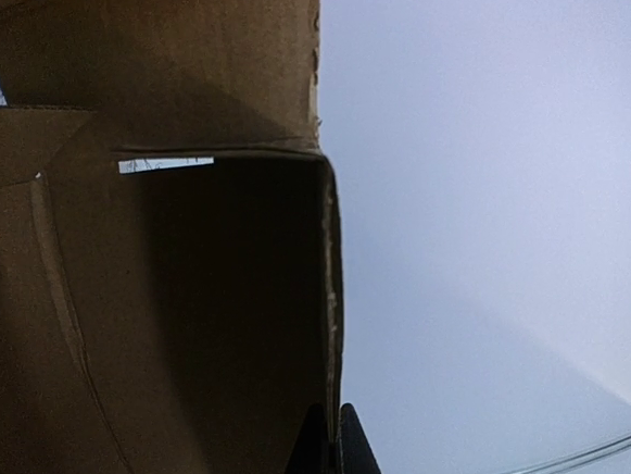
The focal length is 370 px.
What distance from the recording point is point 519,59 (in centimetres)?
52.4

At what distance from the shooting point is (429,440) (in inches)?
25.65

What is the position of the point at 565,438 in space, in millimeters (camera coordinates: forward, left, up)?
(629, -568, -469)

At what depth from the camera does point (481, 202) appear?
22.52 inches

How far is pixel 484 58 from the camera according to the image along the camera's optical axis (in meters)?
0.531

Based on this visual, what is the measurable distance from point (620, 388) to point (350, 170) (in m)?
0.789

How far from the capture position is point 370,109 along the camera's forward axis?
0.564 meters

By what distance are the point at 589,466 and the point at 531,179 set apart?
0.714 meters

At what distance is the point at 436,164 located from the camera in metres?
0.569

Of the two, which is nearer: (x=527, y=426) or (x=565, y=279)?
(x=565, y=279)

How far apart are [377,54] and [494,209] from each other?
32.2cm

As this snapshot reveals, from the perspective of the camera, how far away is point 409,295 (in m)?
0.607

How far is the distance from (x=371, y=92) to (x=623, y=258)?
0.590m

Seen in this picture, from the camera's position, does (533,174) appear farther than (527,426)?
No

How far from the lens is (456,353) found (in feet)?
2.023

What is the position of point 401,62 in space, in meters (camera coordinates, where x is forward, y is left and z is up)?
(0.547, -0.139, 0.284)

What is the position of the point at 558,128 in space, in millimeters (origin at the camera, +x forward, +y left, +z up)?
(536, -428, 189)

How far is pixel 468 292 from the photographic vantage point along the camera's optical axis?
23.53 inches

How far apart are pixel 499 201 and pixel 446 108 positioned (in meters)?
0.179

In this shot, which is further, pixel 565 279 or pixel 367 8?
pixel 565 279

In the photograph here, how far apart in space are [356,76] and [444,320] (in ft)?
1.433
